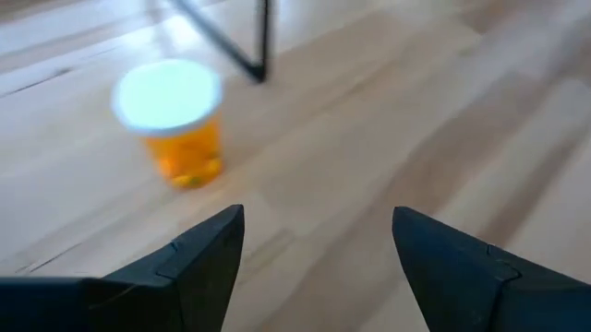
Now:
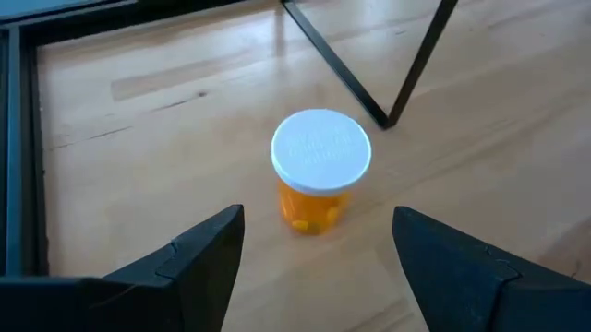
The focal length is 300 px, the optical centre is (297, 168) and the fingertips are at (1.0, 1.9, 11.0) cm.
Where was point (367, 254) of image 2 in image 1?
[251, 196]
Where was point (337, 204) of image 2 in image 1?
[215, 155]
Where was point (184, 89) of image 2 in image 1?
[43, 68]
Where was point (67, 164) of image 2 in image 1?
out of view
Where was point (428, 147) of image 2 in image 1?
[301, 94]
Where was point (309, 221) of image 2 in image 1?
[191, 175]
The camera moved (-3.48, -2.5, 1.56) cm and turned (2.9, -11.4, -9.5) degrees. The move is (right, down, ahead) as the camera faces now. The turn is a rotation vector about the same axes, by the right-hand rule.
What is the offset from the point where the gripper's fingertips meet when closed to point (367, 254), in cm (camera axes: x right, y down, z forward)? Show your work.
Same point in image 1: (251, 196)
Lens distortion: small
With the camera's turn undone = (251, 196) rotated by (-2.9, 11.4, 9.5) degrees = (305, 208)
Disparity in x = 305 - 367 = -62 px
Pixels from centre = 305 - 297 = 8 px
Depth = (focal length * move right - pixels from centre * move ahead) / disparity = (300 * (-3.48) - 8 * 1.56) / (-62) = (-1044 - 12.48) / (-62) = -1056.48 / (-62) = 17.0 cm
Right of the camera = (x - centre x) * depth / focal length = (367 - 297) * 17.0 / 300 = 4.0 cm
Down from the camera = (y - centre y) * depth / focal length = (254 - 168) * 17.0 / 300 = 4.9 cm
Offset = (right, down, depth) - fingertips = (4.0, 4.9, 17.0) - (1.0, 1.9, 11.0) = (3.0, 3.0, 6.0) cm
Would closing now pinch that exact spot? no
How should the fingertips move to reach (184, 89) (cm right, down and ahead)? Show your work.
Same point in image 1: (43, 68)
Lens distortion: small
With the camera's turn undone = (43, 68) rotated by (-2.9, 11.4, 9.5) degrees = (150, 65)
Disparity in x = 150 - 184 = -34 px
Pixels from centre = 150 - 297 = -147 px
Depth = (focal length * move right - pixels from centre * move ahead) / disparity = (300 * (-3.48) - (-147) * 1.56) / (-34) = (-1044 - (-229.32)) / (-34) = -814.68 / (-34) = 24.0 cm
Right of the camera = (x - centre x) * depth / focal length = (184 - 297) * 24.0 / 300 = -9.0 cm
Down from the camera = (y - centre y) * depth / focal length = (89 - 168) * 24.0 / 300 = -6.3 cm
Offset = (right, down, depth) - fingertips = (-9.0, -6.3, 24.0) - (1.0, 1.9, 11.0) = (-10.0, -8.2, 13.0) cm
Would closing now pinch that exact spot? no
